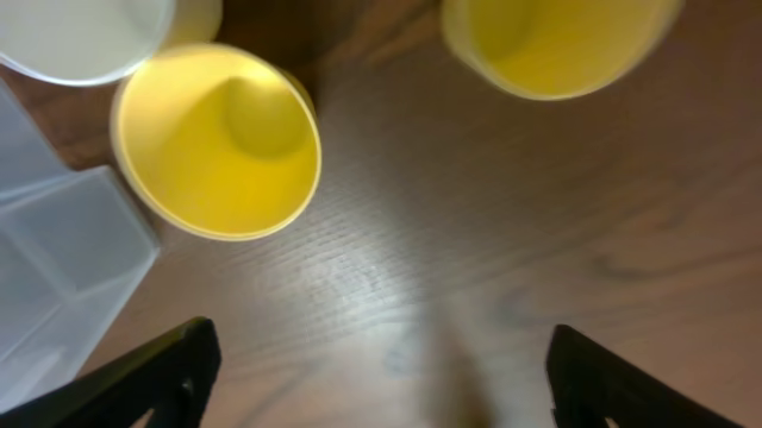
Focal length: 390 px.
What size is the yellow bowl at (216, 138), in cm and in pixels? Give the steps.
Physical size ≈ 8.2 cm
Edges: (202, 44), (229, 239)
Apparent size = √((229 − 202)² + (239 − 44)²) = 197 px
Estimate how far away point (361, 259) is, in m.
0.262
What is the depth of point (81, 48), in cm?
14.2
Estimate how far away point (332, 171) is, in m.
0.238
